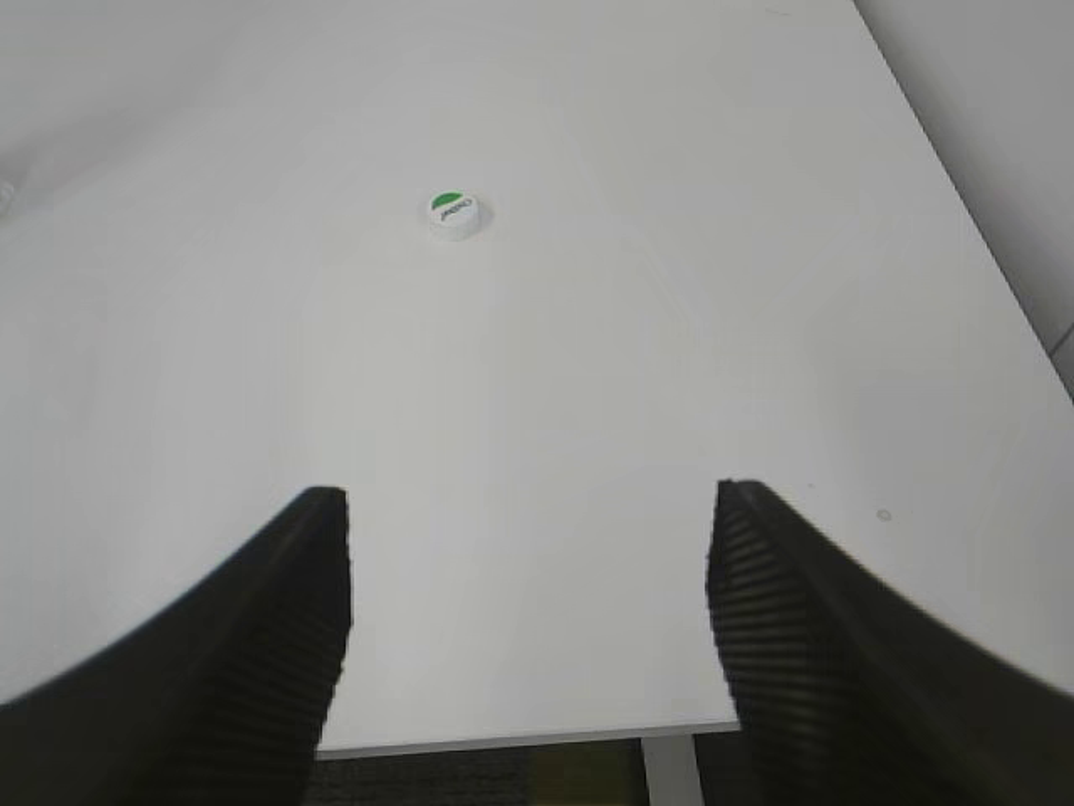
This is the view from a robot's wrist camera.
The camera sees the white cap @ <453, 210> at a depth of 54.1 cm.
The white cap @ <453, 210> is roughly 3.3 cm across.
